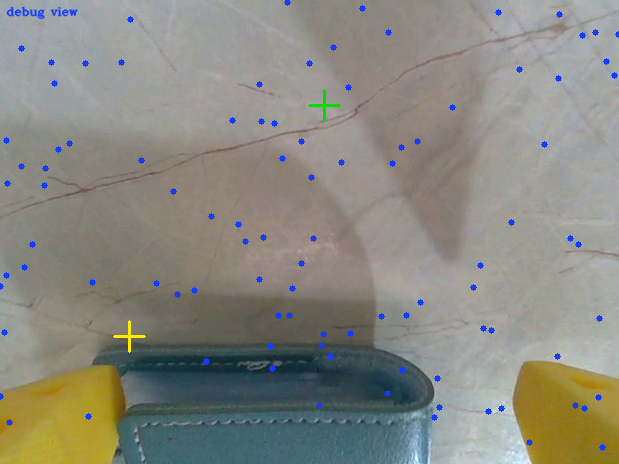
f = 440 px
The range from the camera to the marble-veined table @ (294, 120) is 8.2cm.
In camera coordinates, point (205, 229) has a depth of 9.5cm.
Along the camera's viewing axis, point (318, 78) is 7.8cm out.
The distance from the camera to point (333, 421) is 8.8cm.
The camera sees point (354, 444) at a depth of 9.0cm.
